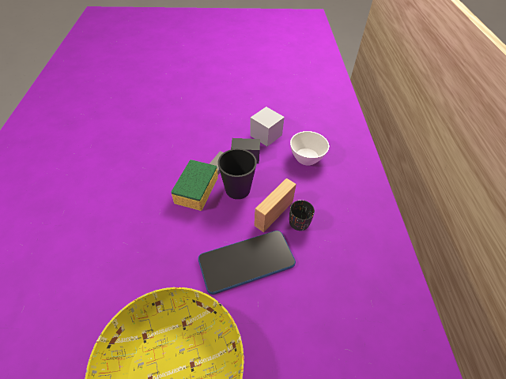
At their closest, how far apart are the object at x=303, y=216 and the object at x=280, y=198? 1.6cm.
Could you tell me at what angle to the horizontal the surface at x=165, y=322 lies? 33°.
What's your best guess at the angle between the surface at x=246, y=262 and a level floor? 0°.
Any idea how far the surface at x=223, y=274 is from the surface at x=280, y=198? 16.8cm.
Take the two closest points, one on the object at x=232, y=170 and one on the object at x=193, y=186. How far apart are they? 1.9cm.
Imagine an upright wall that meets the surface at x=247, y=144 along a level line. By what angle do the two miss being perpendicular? 0°.
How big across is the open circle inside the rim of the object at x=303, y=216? 4.3cm.
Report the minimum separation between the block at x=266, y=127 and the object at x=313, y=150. 4.7cm.
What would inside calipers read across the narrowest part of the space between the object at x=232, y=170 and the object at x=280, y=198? 4.9cm.
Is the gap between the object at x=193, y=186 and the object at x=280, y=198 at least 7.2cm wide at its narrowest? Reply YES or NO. YES.
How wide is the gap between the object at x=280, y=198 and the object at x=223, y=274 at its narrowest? 0.7cm.
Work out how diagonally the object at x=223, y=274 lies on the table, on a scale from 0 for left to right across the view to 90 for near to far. 20°.
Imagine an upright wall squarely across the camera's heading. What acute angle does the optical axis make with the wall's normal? 51°.
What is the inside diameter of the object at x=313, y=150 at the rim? 8.1cm.
